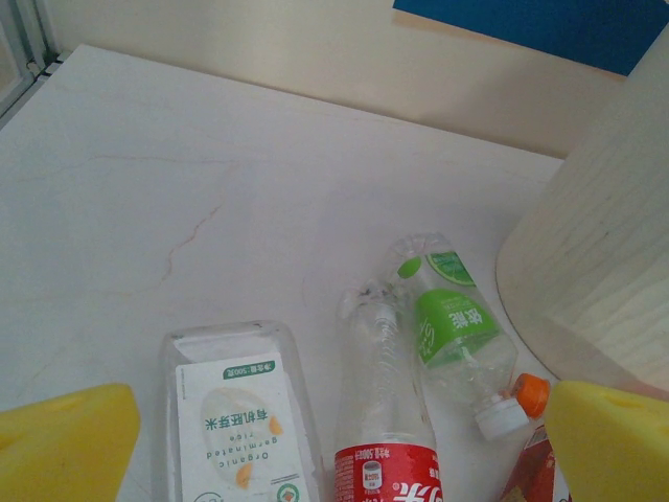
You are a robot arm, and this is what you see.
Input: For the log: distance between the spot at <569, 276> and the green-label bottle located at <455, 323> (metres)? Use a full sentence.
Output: The real-world distance between the spot at <569, 276> and the green-label bottle located at <455, 323> is approximately 0.102m.
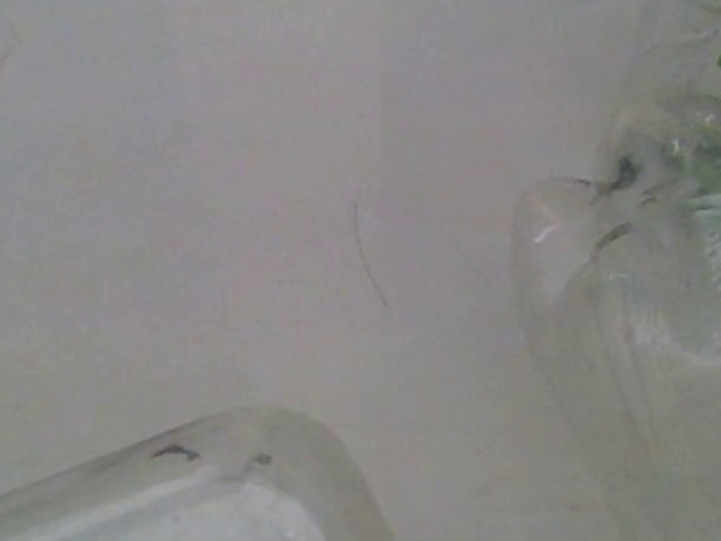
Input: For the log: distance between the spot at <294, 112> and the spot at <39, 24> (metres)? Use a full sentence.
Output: The real-world distance between the spot at <294, 112> and the spot at <39, 24> is approximately 0.079m.
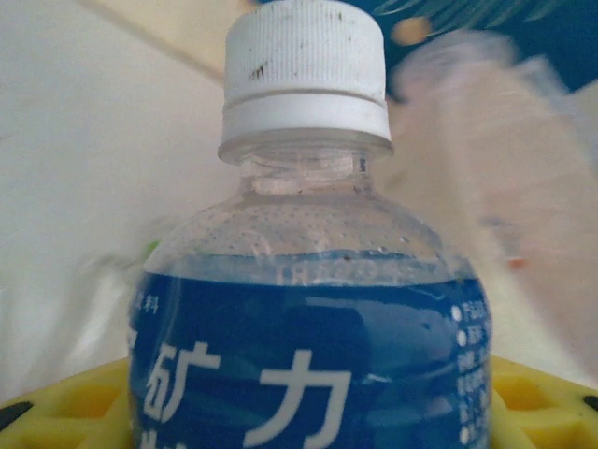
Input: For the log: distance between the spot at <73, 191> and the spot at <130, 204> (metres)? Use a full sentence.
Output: The real-world distance between the spot at <73, 191> and the spot at <130, 204> is approximately 0.054m.
